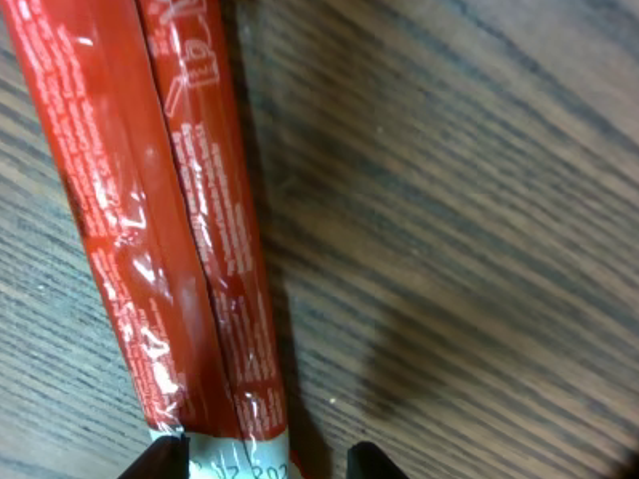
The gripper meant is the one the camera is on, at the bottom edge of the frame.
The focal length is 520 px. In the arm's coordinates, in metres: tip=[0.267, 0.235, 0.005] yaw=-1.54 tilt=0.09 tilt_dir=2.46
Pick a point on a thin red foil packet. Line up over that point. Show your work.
Thin red foil packet: at (120, 47)
Spot straight below the gripper: (268, 446)
Gap right in the image: about -0.021 m
Gap up in the image: about 0.070 m
Image right, in the arm's axes = (cos(yaw), sin(yaw)) = (cos(-1.54), sin(-1.54)) = (0.031, -1.000)
Image up, in the arm's axes = (-sin(yaw), cos(yaw)) = (1.000, 0.031)
Move = gap right * image right + gap up * image up = -0.021 * (0.031, -1.000) + 0.070 * (1.000, 0.031) = (0.069, 0.023) m
New position = tip + move = (0.267, 0.235) + (0.069, 0.023) = (0.336, 0.258) m
Length of the move = sqrt(0.069^2 + 0.023^2) = 0.073 m
Lined up before moving (within 0.02 m)? 0.073 >= 0.02, so no
